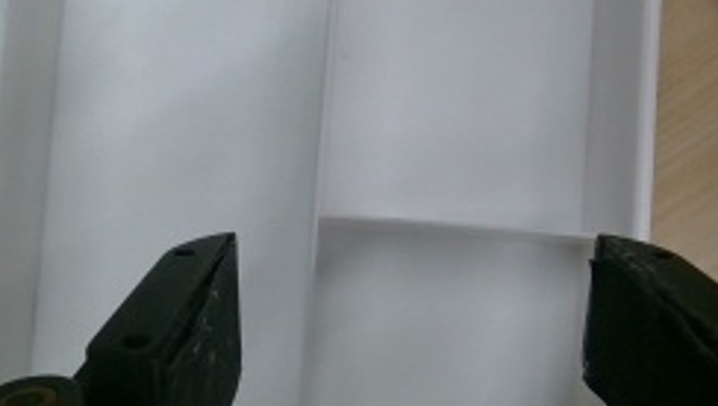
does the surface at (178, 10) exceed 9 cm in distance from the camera Yes.
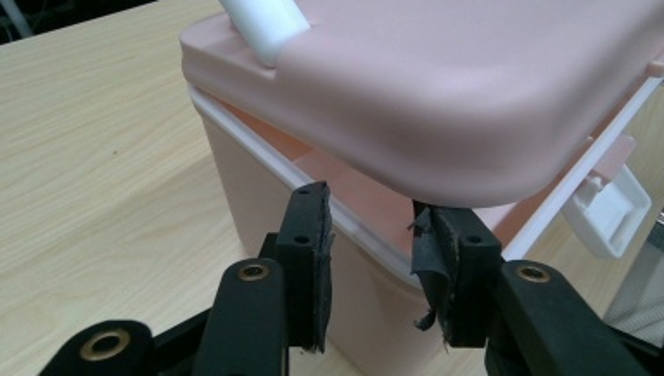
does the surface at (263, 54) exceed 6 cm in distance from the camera Yes.
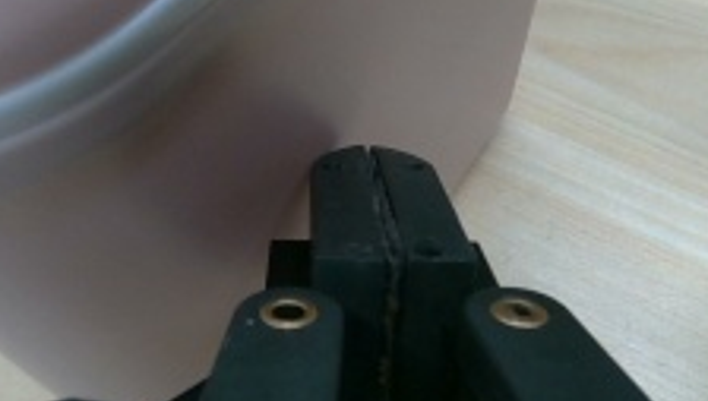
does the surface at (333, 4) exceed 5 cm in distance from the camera Yes.
